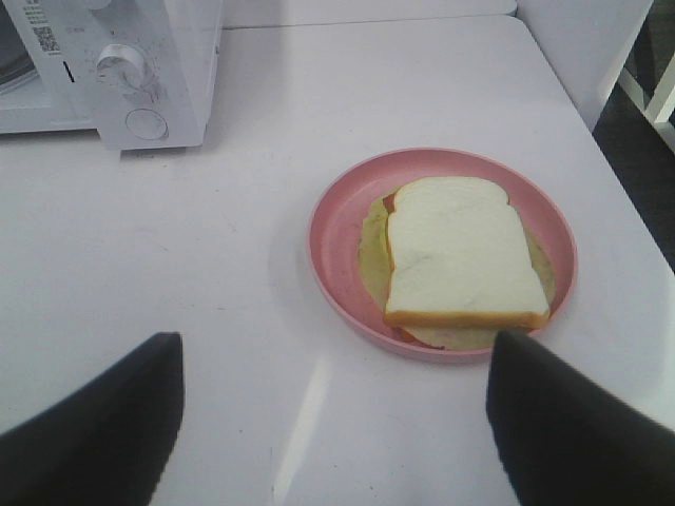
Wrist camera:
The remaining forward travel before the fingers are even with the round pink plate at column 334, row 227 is 32.3 cm.
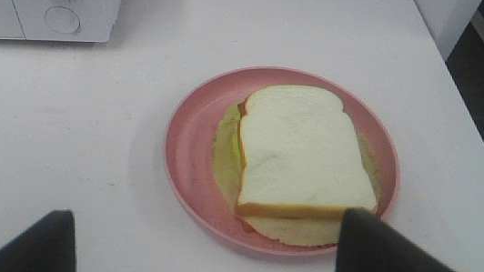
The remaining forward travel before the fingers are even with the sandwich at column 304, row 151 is 25.1 cm.
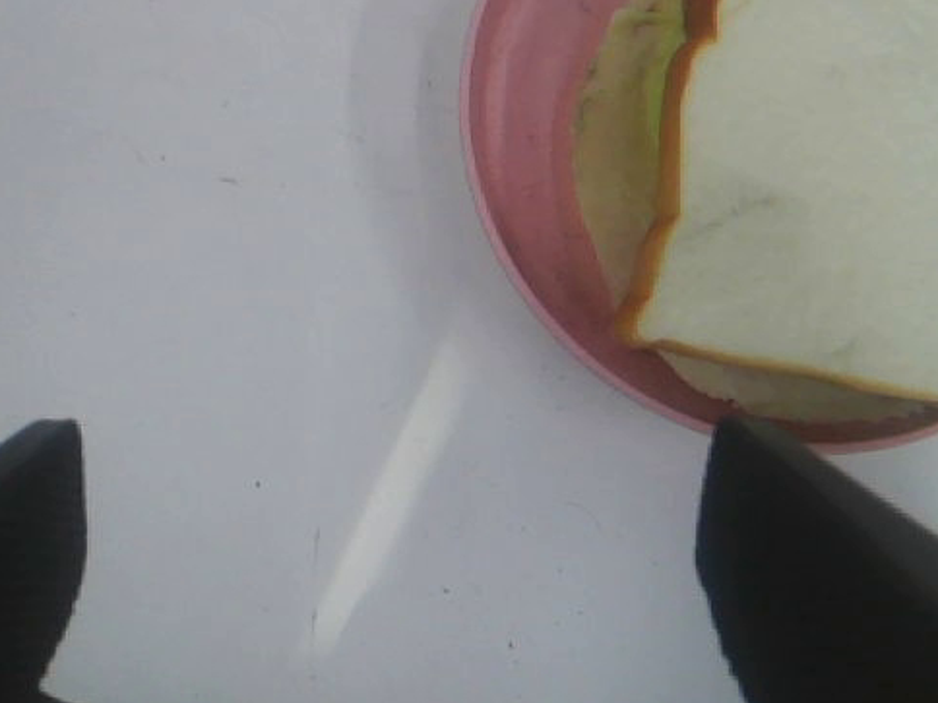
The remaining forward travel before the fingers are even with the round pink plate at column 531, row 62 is 22.8 cm.
